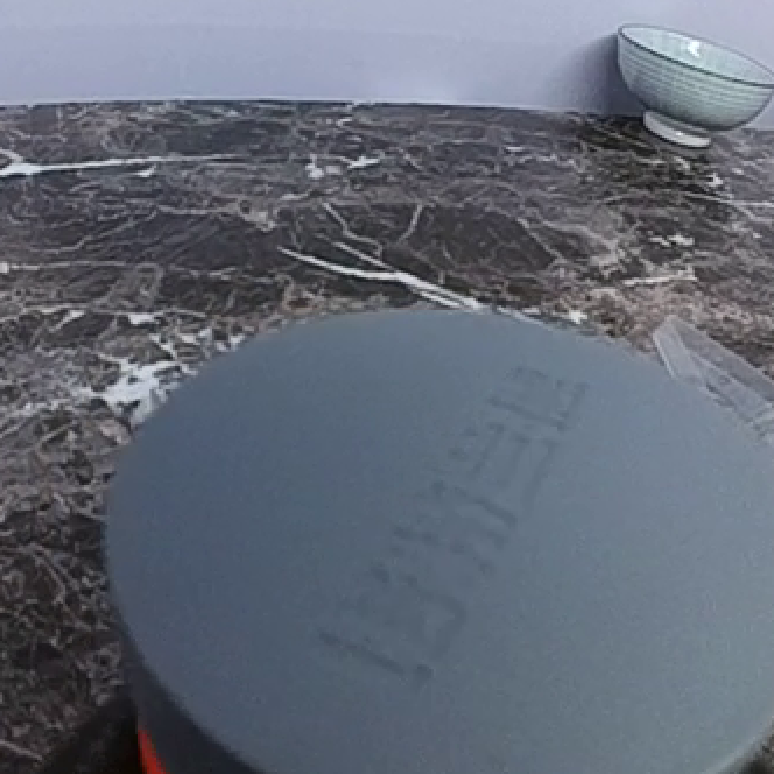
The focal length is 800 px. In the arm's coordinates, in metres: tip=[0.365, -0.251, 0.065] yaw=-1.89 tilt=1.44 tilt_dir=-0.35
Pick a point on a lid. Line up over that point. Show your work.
Lid: pixel (462, 583)
Spot straight below the gripper: (397, 732)
Error right in the image ≈ -0.004 m
Error up in the image ≈ -0.015 m, after correcting for the viewing angle (in raw pixels, the point is above the landing spot)
Image right, in the arm's axes = (cos(yaw), sin(yaw)) = (cos(-1.89), sin(-1.89)) = (-0.314, -0.949)
Image up, in the arm's axes = (-sin(yaw), cos(yaw)) = (0.949, -0.314)
Move = error right × image right + error up × image up = -0.004 × (-0.314, -0.949) + (-0.015) × (0.949, -0.314) = (-0.013, 0.009) m
Target = tip + move = (0.365, -0.251) + (-0.013, 0.009) = (0.352, -0.242) m
Length of the move = √((-0.013)² + 0.009²) = 0.016 m
Already lined up (within 0.02 m)? 0.016 < 0.02, so yes
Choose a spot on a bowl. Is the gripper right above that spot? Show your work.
Bowl: pixel (702, 89)
Spot straight below the gripper: (397, 732)
Error right in the image ≈ 0.196 m
Error up in the image ≈ 0.398 m
Image right, in the arm's axes = (cos(yaw), sin(yaw)) = (cos(-1.89), sin(-1.89)) = (-0.314, -0.949)
Image up, in the arm's axes = (-sin(yaw), cos(yaw)) = (0.949, -0.314)
Move = error right × image right + error up × image up = 0.196 × (-0.314, -0.949) + 0.398 × (0.949, -0.314) = (0.316, -0.311) m
Target = tip + move = (0.365, -0.251) + (0.316, -0.311) = (0.681, -0.562) m
Length of the move = √(0.316² + (-0.311)²) = 0.443 m
Lined up (within 0.02 m)? 0.443 ≥ 0.02, so no
